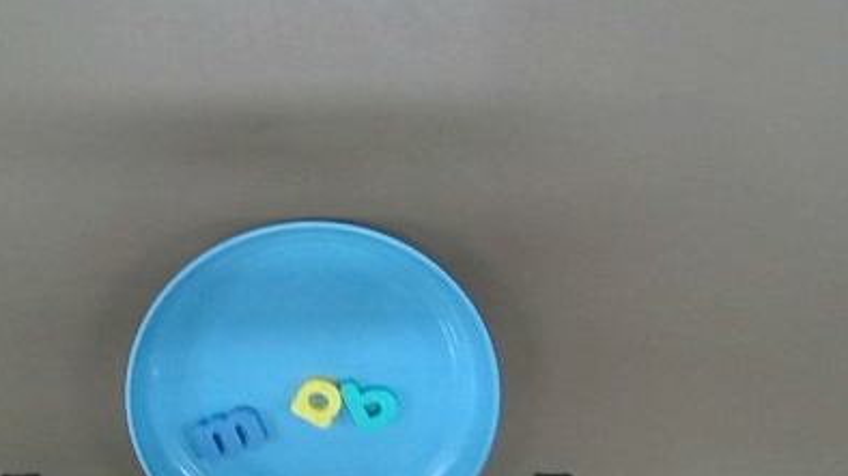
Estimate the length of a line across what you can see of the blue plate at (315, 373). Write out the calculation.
Actual size ≈ 19.7 cm
Opposite edges: (128, 395), (498, 395)
Size in the image = 498 - 128 = 370 px
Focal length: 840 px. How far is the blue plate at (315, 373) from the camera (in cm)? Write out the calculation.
Distance from the camera = focal length × actual size / size in the image = 840 × 19.7 / 370 = 44.7 cm
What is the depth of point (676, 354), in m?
0.469
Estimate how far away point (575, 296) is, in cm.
46.1
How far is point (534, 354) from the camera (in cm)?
46.7
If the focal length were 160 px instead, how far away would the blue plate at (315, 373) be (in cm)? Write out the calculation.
Distance from the camera = focal length × actual size / size in the image = 160 × 19.7 / 370 = 8.5 cm
